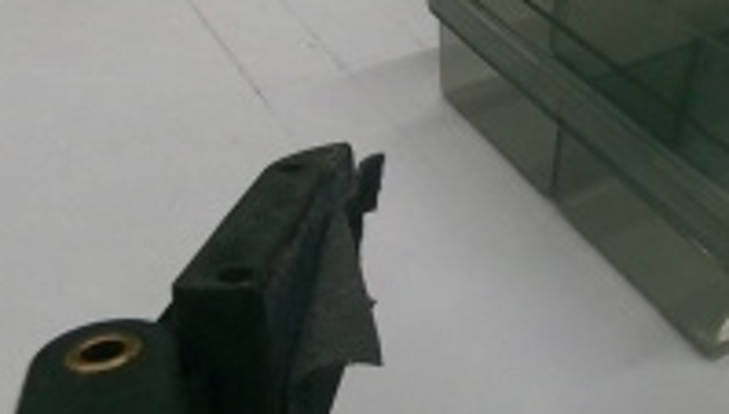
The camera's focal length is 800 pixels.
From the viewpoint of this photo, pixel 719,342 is 18 centimeters away.
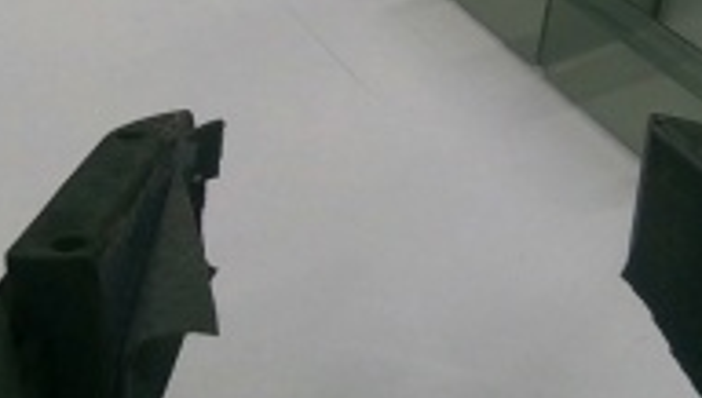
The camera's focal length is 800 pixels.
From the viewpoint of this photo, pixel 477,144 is 22 centimeters away.
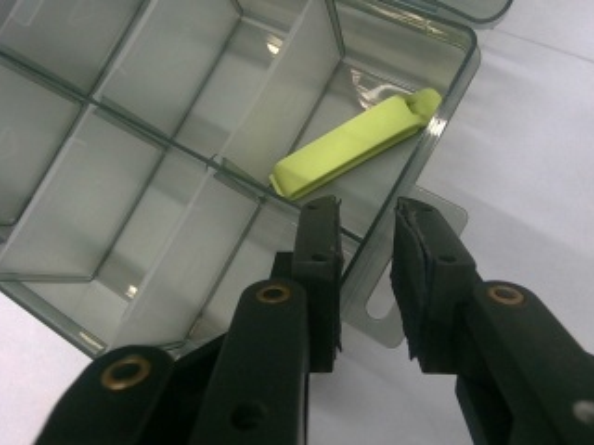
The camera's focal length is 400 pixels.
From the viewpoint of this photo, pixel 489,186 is 13 centimeters away.
